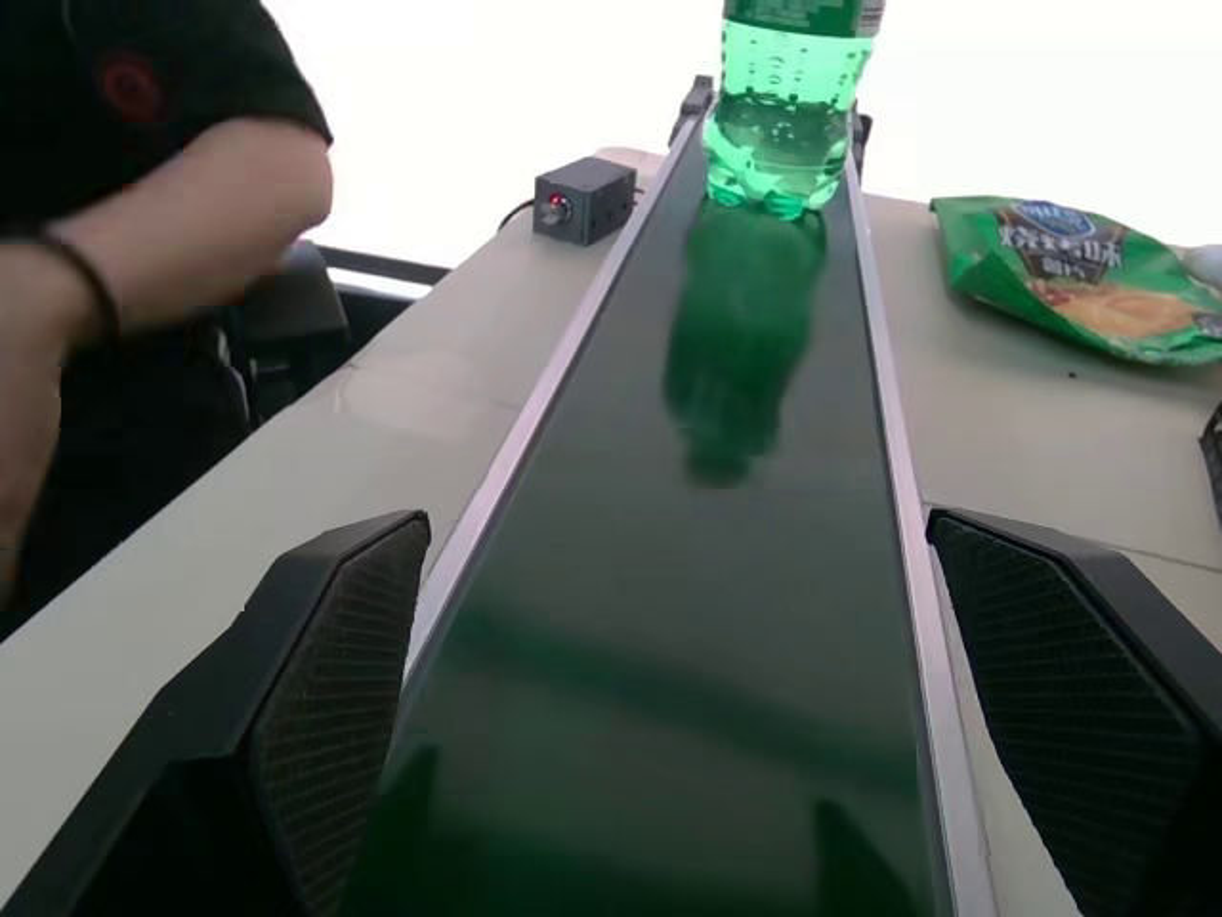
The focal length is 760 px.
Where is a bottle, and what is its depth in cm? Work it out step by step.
Location: (787, 106)
Edges: (721, 94), (851, 113)
Apparent span = sqrt((851 - 721)^2 + (113 - 94)^2) = 131 px
Real span: about 5.3 cm
Distance = focal length * real span / apparent span = 760 * 5.3 / 131 = 30.7 cm
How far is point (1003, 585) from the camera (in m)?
0.084
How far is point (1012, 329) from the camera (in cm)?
39.2
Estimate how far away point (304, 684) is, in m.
0.064
